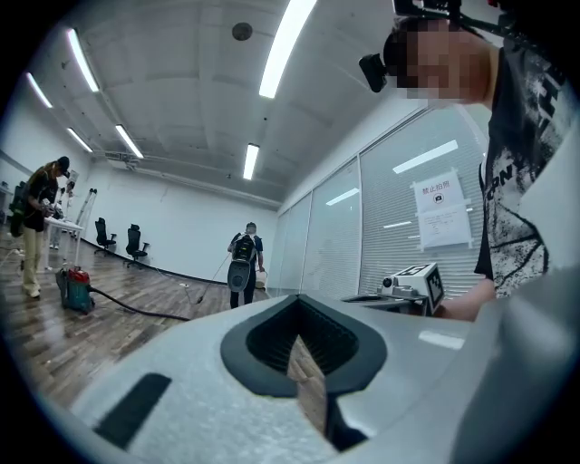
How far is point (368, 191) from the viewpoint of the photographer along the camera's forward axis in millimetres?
1233

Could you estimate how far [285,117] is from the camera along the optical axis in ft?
7.21

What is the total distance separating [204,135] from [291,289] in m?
4.16

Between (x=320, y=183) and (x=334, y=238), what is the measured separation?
1029 mm

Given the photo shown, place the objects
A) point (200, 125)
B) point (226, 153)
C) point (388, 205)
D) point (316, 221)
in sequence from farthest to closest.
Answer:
point (226, 153) → point (200, 125) → point (316, 221) → point (388, 205)

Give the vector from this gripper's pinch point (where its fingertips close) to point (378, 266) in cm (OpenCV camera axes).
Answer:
(67.7, 22.8, 90.7)

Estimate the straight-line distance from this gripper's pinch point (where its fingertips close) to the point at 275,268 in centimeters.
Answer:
353.1

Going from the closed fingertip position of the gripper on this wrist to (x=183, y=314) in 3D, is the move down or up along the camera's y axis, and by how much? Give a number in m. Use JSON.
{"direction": "down", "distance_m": 1.139}

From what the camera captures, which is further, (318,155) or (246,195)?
(246,195)

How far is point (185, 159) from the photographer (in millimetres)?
3371

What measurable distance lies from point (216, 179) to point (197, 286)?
3004 millimetres

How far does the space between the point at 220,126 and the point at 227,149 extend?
0.74 metres

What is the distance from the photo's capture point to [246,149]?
3105mm

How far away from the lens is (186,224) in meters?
3.35

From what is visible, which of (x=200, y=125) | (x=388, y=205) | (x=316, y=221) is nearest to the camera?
(x=388, y=205)

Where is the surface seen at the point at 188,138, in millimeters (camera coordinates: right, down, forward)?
(-2866, -2540, 2699)

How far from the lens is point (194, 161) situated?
343.5cm

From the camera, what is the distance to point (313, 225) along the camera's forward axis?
215.0 centimetres

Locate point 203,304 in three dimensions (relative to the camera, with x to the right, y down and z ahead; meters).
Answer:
(-1.643, 1.299, 2.037)

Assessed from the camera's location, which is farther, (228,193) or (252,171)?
(228,193)

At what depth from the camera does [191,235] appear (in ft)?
11.13

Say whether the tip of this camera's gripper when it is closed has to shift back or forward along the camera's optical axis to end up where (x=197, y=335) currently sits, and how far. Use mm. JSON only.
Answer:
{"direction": "back", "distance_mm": 59}

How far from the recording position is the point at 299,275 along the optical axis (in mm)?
2245

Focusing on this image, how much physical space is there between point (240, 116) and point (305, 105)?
136.7cm

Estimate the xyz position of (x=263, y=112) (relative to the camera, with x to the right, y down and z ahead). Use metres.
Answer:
(-0.619, -2.341, 2.144)

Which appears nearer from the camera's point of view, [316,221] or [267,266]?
[316,221]

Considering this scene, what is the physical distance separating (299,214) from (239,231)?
7.121 feet
